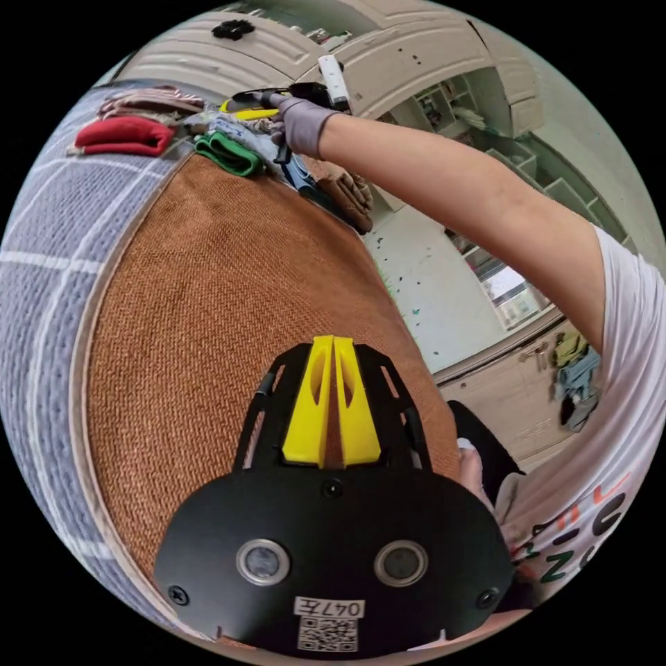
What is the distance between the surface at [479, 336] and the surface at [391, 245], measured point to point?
147 cm

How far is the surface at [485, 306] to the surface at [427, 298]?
61 cm

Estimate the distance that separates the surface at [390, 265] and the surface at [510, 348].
162 cm

